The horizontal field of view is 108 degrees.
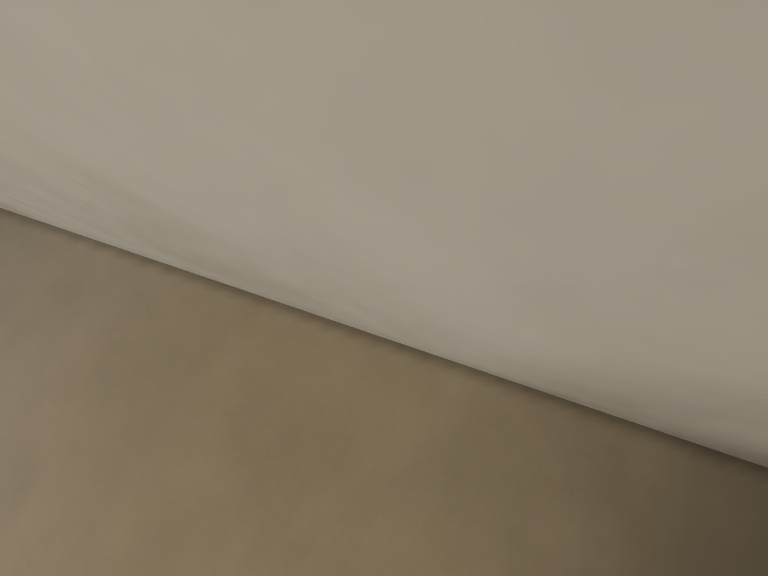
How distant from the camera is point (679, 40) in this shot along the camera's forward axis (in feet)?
0.205

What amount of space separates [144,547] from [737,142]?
42.75 inches

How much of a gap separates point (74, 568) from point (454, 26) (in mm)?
1187

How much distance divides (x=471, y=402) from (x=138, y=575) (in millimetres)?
858

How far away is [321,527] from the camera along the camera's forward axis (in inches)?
25.01

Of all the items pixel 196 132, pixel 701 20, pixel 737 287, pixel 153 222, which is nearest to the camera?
pixel 701 20

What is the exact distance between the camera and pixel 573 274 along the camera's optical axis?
163mm

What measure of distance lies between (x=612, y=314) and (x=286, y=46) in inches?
9.25

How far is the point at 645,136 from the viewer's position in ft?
0.271

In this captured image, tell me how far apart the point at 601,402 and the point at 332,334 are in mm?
614

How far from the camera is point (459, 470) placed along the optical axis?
0.645 meters

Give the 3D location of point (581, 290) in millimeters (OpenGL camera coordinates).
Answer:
(124, -2, -177)

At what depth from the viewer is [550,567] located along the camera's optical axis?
575 mm

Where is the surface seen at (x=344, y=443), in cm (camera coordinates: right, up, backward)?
(-9.6, -37.9, -68.6)

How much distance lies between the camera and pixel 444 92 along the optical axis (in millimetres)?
91

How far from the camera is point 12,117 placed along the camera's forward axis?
228 millimetres

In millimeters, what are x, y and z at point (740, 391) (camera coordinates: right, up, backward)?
(309, -90, -244)

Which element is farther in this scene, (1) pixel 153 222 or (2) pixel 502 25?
(1) pixel 153 222

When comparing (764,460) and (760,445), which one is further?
(764,460)

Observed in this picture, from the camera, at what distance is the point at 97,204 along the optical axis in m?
0.425

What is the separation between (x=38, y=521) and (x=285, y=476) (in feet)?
2.069

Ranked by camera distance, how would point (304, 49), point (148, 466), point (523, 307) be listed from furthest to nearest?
point (148, 466) > point (523, 307) > point (304, 49)

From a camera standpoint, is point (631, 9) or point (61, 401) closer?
point (631, 9)
